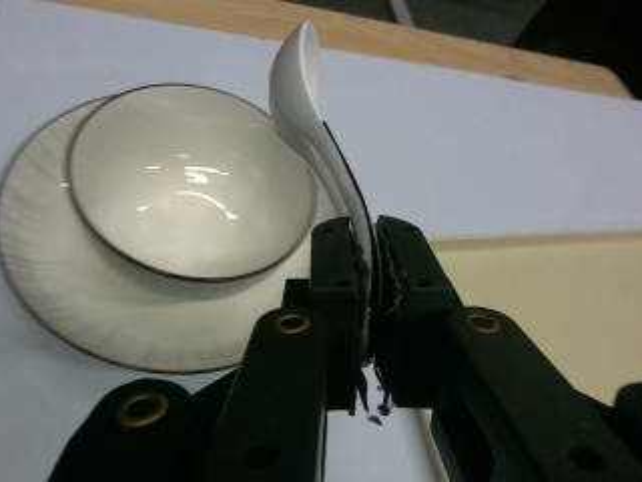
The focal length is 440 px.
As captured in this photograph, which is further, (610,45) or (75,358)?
(610,45)

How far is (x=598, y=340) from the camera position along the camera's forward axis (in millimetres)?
341

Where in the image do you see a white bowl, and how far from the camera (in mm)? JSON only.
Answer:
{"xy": [187, 181], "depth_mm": 258}

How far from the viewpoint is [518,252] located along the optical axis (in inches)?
14.12

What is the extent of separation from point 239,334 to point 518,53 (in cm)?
57.6

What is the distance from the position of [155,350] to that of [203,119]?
0.403 feet

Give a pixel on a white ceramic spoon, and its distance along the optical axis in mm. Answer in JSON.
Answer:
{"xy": [313, 121], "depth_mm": 112}

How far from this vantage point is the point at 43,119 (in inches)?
10.82

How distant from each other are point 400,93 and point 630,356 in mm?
300

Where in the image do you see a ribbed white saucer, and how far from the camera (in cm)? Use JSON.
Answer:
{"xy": [47, 266], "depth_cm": 21.7}

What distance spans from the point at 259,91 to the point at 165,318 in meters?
0.211

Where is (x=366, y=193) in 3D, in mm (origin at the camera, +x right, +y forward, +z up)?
(35, 336, 36)

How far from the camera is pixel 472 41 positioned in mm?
568

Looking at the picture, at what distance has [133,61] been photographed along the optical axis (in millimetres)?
323

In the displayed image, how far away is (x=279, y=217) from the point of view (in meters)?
0.242

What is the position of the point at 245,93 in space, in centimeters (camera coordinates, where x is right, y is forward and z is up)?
(-6.0, 34.6, 11.7)

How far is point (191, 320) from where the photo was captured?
0.736 ft

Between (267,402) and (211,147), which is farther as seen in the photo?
(211,147)

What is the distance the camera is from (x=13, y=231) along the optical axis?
209 mm

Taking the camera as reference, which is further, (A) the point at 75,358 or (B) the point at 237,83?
(B) the point at 237,83
